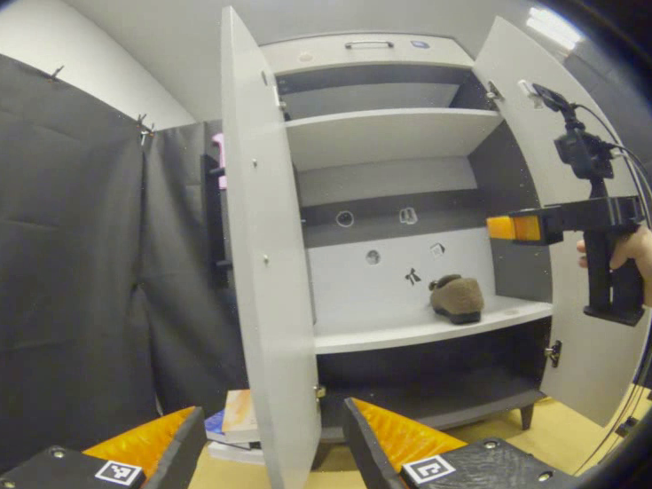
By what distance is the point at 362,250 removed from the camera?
0.734 meters

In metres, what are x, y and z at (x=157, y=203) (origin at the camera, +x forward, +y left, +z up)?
(1.096, 0.742, 0.224)

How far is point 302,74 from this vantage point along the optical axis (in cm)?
57.0

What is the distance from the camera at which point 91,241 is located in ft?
2.592

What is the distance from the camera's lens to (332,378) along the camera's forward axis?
659mm

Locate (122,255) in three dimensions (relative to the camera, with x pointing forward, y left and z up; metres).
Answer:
(0.937, 0.819, -0.036)

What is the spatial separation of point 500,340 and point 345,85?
83.9cm

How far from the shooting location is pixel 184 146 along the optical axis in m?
1.177

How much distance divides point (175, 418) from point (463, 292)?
19.12 inches

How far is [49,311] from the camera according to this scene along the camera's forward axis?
1.775 feet

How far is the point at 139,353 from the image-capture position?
2.884ft

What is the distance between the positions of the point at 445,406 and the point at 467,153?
0.701m

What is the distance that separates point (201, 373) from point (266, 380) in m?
1.016

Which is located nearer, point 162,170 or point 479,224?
point 479,224

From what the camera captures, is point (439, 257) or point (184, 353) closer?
point (439, 257)

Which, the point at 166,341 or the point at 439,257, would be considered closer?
the point at 439,257

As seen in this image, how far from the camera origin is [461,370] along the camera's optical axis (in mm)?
615

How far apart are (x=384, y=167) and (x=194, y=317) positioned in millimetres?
937

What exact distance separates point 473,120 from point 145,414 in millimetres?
1513

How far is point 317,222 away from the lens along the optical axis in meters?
0.763

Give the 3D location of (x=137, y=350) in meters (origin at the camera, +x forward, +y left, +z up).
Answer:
(0.869, 0.737, -0.478)
